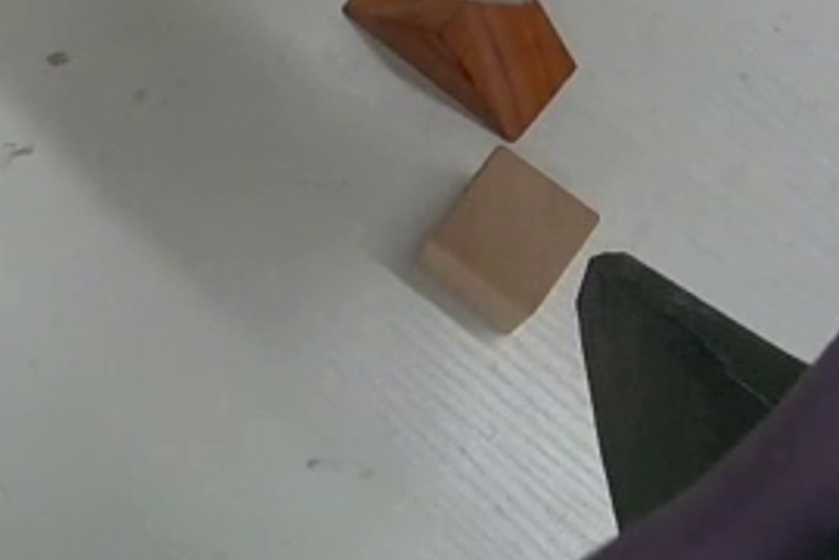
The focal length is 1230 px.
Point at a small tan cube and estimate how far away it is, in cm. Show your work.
Pixel: (511, 234)
Edge pixels: (461, 300), (553, 182)
Size in the image = sqrt((553 - 461)^2 + (300 - 182)^2) = 150 px
Physical size ≈ 3.5 cm
Depth = focal length * physical size / size in the image = 1230 * 3.5 / 150 = 28.7 cm
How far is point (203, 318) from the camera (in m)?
0.306
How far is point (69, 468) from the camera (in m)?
0.293
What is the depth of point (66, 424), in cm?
29.7
